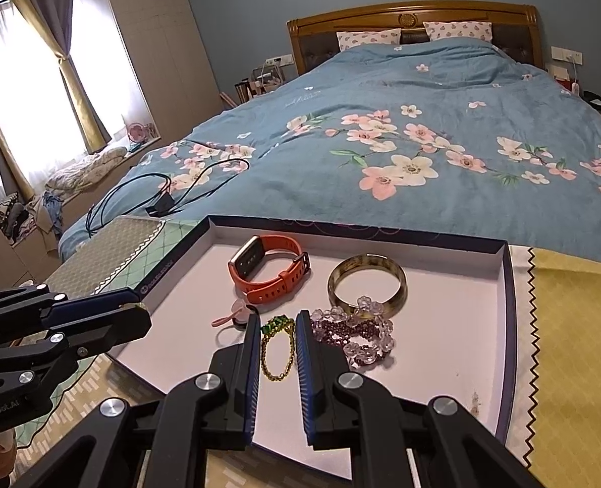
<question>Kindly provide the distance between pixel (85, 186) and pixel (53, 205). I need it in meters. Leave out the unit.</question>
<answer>0.27</answer>
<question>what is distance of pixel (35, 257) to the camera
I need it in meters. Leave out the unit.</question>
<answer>1.46</answer>
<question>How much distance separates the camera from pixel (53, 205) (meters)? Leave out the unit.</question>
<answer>1.57</answer>
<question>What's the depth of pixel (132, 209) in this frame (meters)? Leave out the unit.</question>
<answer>0.74</answer>
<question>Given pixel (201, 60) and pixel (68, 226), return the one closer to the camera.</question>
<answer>pixel (68, 226)</answer>
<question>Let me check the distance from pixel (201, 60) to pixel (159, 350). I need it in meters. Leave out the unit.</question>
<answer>2.93</answer>
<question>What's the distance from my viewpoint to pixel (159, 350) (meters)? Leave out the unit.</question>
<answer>0.23</answer>
